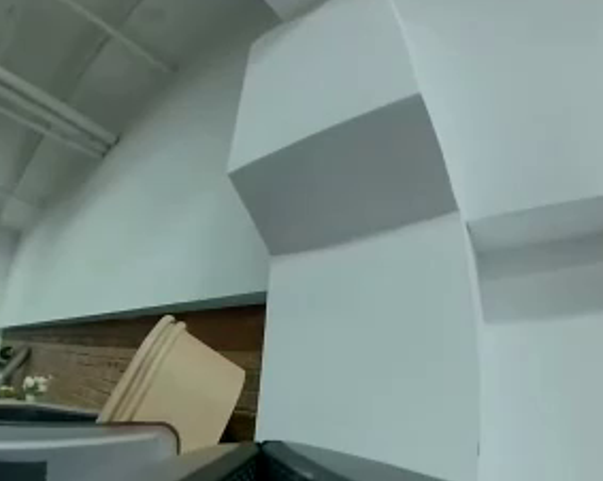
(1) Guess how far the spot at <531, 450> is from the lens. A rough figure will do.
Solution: Roughly 43 centimeters.
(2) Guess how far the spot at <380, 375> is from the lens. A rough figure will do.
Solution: Roughly 48 centimeters.
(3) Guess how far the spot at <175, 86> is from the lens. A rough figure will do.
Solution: Roughly 186 centimeters.
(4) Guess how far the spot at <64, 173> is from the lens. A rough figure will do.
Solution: Roughly 273 centimeters.
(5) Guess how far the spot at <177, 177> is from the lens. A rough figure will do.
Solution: Roughly 128 centimeters.
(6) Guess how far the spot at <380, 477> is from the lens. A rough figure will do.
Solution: Roughly 7 centimeters.
